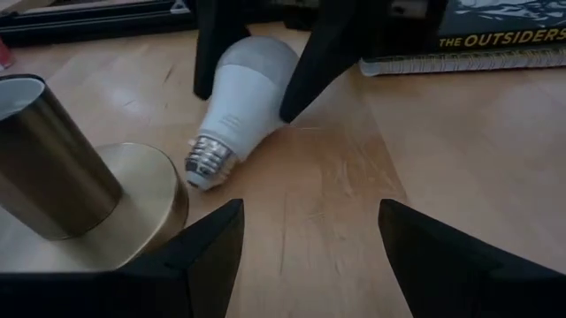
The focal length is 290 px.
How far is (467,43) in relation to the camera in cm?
21.3

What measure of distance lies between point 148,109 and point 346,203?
6.69 inches

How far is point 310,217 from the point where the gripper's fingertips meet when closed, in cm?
3.1

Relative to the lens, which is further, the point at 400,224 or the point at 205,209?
the point at 205,209

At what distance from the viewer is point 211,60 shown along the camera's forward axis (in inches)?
6.49

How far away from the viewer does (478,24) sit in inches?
8.57

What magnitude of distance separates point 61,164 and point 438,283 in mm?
140

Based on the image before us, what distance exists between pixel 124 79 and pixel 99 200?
17.1 cm

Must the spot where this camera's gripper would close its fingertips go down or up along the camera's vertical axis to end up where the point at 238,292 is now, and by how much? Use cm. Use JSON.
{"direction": "down", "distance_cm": 3.5}

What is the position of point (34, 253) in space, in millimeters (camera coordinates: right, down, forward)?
(-118, 43, 133)

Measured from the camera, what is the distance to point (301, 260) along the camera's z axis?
12.4cm

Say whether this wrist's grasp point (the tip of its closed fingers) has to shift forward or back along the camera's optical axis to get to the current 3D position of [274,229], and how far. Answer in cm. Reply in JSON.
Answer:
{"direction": "forward", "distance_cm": 2.7}

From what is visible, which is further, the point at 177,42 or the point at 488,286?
the point at 177,42

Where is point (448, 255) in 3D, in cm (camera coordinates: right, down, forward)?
(3.9, 2.3, 6.8)

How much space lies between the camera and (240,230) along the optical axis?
0.327 ft

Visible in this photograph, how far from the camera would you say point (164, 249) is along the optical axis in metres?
0.066

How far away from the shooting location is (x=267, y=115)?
0.150m

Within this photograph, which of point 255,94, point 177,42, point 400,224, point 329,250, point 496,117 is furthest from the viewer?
point 177,42

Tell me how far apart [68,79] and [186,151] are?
18.8cm

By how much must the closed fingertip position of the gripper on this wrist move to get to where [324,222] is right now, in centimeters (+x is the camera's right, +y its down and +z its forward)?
(0.8, 1.0, 2.7)

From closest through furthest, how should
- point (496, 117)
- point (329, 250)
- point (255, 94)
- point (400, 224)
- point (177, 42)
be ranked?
point (400, 224), point (329, 250), point (255, 94), point (496, 117), point (177, 42)

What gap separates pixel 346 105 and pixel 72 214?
0.553 feet

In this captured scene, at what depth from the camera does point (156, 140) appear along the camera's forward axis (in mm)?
194

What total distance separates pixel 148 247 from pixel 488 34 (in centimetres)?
26.2

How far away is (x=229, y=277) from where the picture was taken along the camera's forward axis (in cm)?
8.7

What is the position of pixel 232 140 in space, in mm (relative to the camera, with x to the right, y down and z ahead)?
(-27, -10, 144)

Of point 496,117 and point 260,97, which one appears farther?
point 496,117
